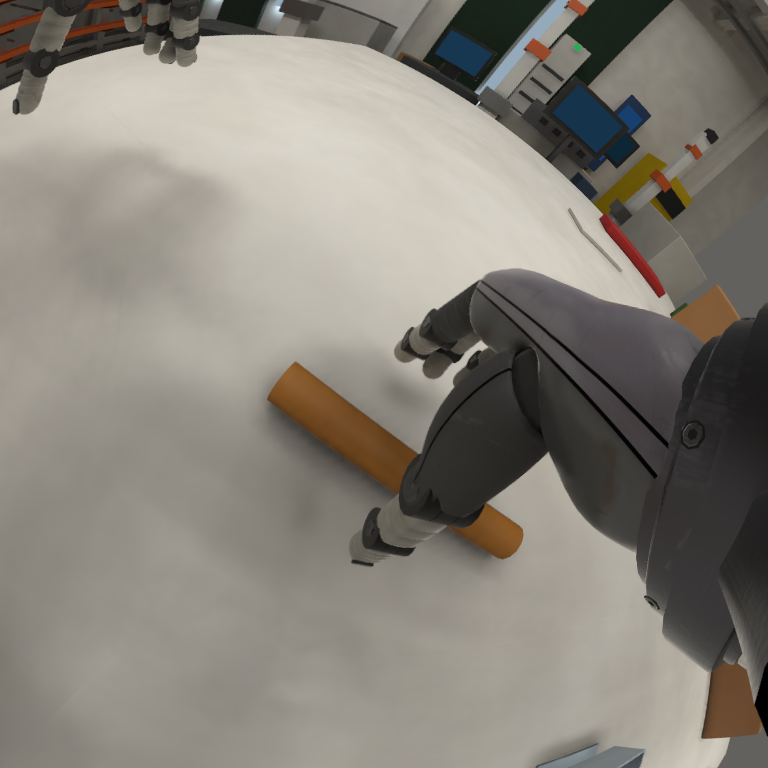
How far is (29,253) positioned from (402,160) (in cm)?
54.4

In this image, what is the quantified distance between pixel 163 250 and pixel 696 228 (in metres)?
6.056

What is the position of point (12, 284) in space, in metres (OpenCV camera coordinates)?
(-0.278, -0.074, 0.137)

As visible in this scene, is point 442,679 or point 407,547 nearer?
point 407,547

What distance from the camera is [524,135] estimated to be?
7.147 feet

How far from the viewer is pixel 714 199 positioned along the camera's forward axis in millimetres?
2707

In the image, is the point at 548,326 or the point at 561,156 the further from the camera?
the point at 561,156

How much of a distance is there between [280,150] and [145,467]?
0.398 metres

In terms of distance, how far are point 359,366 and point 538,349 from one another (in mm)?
194

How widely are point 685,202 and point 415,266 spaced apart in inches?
181.71

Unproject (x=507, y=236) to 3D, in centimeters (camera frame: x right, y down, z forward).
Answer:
(21.9, -26.1, 54.0)

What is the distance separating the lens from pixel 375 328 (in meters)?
0.283

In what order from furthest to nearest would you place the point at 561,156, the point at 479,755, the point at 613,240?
the point at 561,156
the point at 613,240
the point at 479,755

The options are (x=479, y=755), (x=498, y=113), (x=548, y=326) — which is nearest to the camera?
(x=548, y=326)

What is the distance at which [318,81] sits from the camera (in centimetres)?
58.2

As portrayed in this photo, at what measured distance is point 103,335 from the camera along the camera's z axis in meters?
0.169

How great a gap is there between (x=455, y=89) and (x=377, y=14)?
4.976 ft

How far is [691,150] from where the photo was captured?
1.795 meters

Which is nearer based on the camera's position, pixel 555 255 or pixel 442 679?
pixel 442 679

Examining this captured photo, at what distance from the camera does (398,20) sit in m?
2.130

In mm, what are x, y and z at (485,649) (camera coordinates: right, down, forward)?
(75, 197, 192)

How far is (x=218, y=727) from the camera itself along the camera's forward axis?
10.1 centimetres

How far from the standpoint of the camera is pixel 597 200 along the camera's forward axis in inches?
136.81
